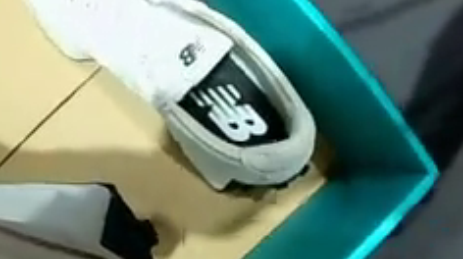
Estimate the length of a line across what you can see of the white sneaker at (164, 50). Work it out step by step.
Real span ≈ 7.4 cm
Edges: (129, 89), (207, 6)
Span in pixels = √((207 − 129)² + (89 − 6)²) = 114 px
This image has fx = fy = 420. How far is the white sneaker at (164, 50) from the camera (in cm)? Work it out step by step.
Depth = focal length × real span / span in pixels = 420 × 7.4 / 114 = 27.3 cm
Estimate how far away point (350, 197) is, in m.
0.300
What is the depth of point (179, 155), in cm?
35.7
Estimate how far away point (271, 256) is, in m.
0.324
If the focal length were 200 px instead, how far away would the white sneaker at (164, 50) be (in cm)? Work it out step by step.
Depth = focal length × real span / span in pixels = 200 × 7.4 / 114 = 13.0 cm
